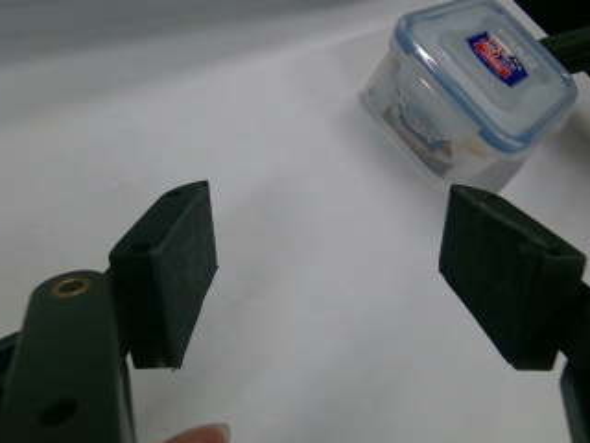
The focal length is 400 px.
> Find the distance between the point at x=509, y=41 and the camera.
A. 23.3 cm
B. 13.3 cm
A
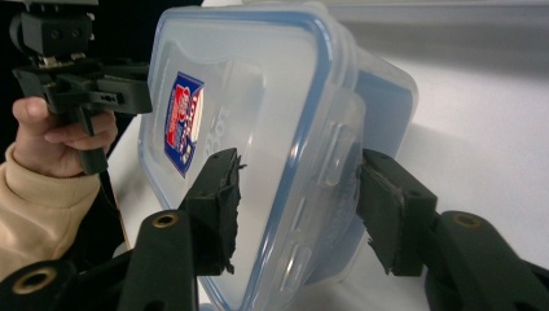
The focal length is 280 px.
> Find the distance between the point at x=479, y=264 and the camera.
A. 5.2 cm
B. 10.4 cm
A
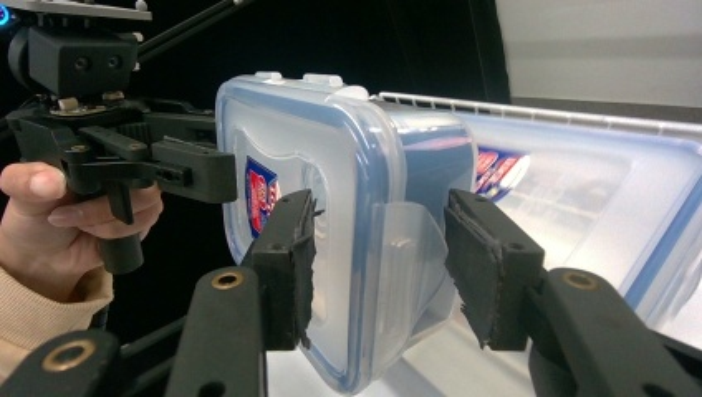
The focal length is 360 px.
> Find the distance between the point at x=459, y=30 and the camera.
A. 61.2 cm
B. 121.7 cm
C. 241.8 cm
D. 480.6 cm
B
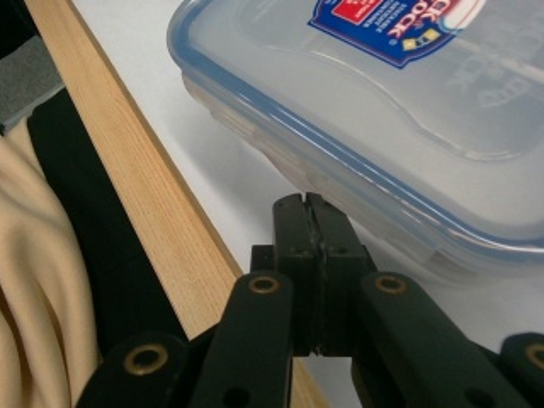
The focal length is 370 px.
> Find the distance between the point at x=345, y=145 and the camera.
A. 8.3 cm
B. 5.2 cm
A
